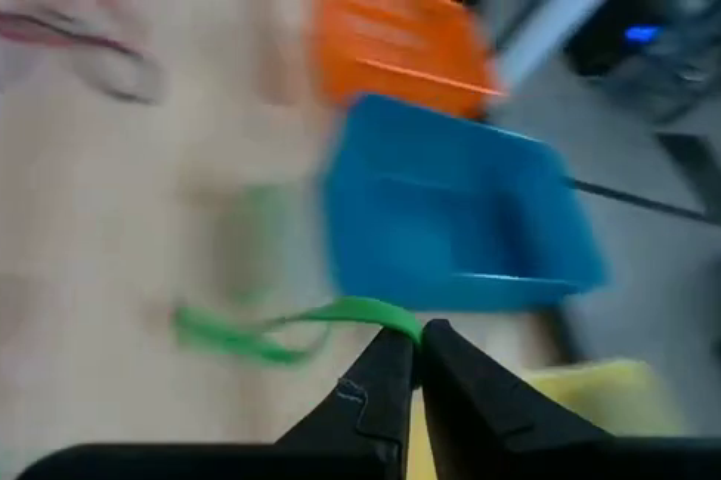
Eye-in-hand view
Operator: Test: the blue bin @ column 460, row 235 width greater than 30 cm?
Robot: no
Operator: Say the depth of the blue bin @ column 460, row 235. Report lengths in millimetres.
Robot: 377 mm
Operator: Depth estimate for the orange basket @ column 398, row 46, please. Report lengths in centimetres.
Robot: 45.3 cm
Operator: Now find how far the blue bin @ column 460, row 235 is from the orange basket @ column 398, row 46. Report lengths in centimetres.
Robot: 20.3 cm
